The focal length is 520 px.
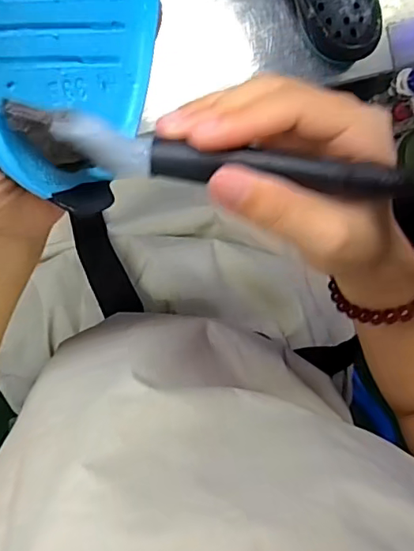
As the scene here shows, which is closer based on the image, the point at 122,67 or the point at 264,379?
the point at 122,67

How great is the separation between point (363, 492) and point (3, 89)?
208 mm

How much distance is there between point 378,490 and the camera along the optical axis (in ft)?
0.705

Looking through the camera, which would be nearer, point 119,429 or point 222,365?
point 119,429

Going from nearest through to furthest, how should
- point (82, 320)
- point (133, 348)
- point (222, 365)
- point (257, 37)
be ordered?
point (133, 348) < point (222, 365) < point (82, 320) < point (257, 37)

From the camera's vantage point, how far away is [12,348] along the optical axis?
501 mm

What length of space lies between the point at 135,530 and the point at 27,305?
1.087ft

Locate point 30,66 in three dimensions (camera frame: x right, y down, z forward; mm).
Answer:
(-65, -78, 192)

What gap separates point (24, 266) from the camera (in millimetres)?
244

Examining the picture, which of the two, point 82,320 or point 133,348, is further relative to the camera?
point 82,320

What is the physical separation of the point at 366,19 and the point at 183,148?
404 millimetres

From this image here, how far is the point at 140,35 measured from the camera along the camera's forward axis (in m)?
0.220

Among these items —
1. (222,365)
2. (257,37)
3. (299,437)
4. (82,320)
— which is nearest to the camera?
(299,437)

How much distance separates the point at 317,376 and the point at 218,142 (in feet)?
0.875

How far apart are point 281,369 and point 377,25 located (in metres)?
0.352

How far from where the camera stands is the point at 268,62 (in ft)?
1.706

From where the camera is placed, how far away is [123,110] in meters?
0.228

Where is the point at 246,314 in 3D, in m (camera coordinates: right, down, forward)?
(0.034, 0.034, 0.448)

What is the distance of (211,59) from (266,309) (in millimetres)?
267

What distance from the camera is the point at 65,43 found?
0.201m

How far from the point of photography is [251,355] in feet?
1.223

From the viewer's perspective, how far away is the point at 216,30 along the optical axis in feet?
1.692

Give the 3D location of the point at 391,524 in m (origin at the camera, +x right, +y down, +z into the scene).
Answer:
(0.070, 0.095, 0.198)
